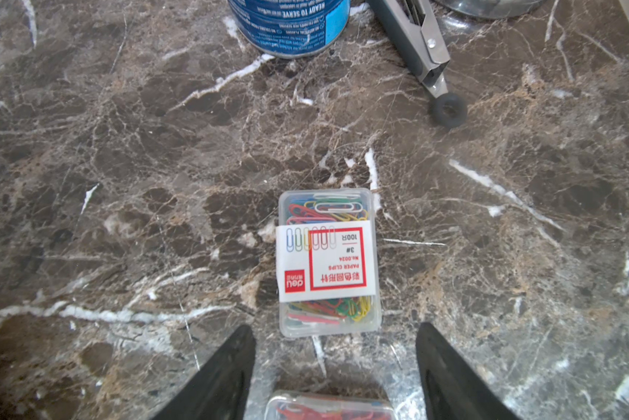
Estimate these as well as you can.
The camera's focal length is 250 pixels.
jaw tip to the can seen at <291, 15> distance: 0.16 m
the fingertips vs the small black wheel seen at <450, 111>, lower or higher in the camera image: lower
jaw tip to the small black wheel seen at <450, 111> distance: 0.15 m
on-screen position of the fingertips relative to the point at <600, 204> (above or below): below
